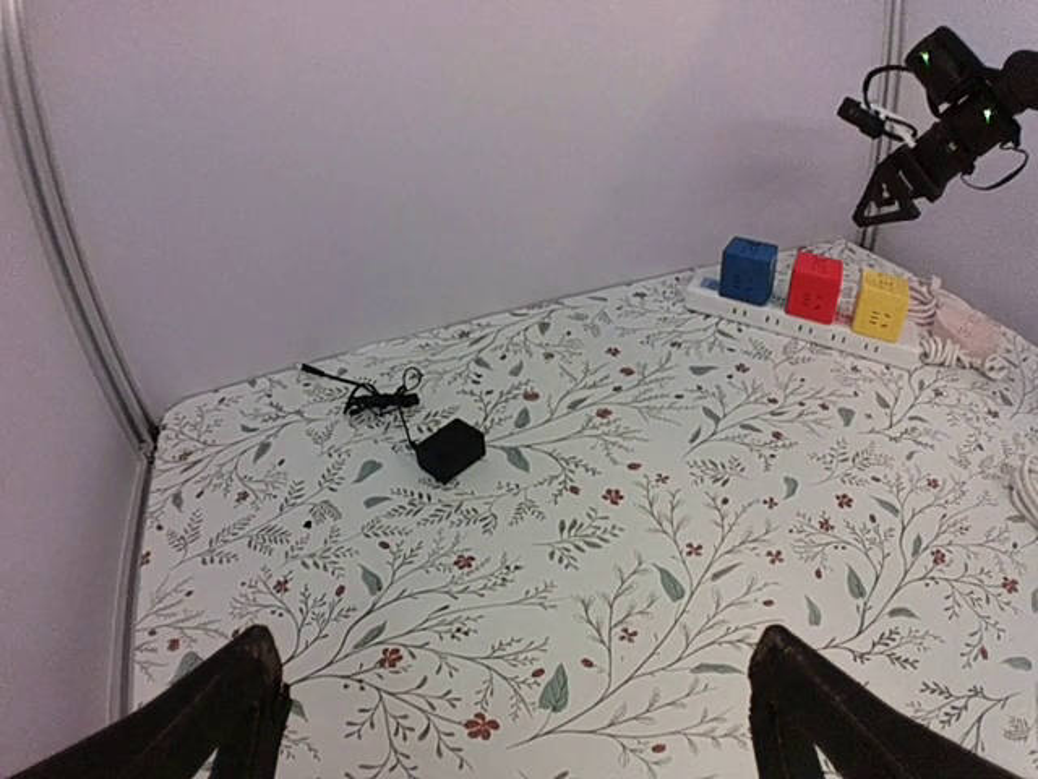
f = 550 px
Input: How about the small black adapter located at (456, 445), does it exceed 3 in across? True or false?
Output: False
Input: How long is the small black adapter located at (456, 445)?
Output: Approximately 2.2 in
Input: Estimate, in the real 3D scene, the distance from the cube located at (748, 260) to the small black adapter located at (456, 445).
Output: Approximately 15.4 in
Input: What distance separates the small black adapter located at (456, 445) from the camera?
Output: Approximately 17.8 in
